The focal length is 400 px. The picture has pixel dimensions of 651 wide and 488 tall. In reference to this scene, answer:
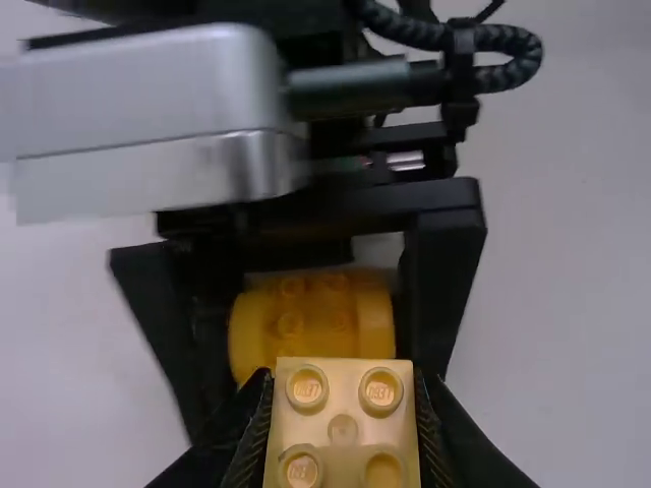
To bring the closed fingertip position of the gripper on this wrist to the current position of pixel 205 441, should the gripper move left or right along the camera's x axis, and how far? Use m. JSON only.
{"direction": "left", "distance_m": 0.020}

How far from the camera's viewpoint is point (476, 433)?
0.063 meters

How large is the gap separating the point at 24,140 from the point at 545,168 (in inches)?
8.82

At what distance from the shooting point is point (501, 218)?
195 mm

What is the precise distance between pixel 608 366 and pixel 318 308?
114 mm

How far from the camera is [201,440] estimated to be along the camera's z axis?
0.200 feet

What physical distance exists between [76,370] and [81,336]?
0.053 ft

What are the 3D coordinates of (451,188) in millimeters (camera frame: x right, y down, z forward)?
(32, -16, 110)

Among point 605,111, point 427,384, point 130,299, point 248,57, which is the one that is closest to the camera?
point 248,57

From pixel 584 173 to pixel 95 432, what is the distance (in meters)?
0.256

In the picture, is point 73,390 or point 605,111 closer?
point 73,390

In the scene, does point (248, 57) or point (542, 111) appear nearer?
point (248, 57)

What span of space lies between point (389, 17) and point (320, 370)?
0.085m

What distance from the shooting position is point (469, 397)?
14.6 centimetres

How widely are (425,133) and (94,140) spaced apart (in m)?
0.087

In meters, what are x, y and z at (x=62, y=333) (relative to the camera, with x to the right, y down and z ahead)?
(-0.121, 0.038, 0.175)

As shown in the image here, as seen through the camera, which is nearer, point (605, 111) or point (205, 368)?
point (205, 368)

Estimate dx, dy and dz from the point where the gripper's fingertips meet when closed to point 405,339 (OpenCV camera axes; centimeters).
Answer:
(2.2, -0.6, 3.0)

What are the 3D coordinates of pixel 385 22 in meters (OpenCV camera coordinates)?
(0.012, -0.054, 0.095)

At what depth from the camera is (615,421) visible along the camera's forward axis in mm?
138

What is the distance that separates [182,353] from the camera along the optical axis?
0.388ft

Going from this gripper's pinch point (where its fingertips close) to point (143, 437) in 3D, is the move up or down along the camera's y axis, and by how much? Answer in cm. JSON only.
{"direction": "down", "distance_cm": 3.6}

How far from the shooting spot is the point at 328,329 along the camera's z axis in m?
0.125

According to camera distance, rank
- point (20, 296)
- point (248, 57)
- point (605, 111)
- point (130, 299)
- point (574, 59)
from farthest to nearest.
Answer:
point (574, 59) → point (605, 111) → point (20, 296) → point (130, 299) → point (248, 57)

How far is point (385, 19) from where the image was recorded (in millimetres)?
94

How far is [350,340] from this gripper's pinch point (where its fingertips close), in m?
0.029

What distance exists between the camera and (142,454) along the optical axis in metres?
0.142
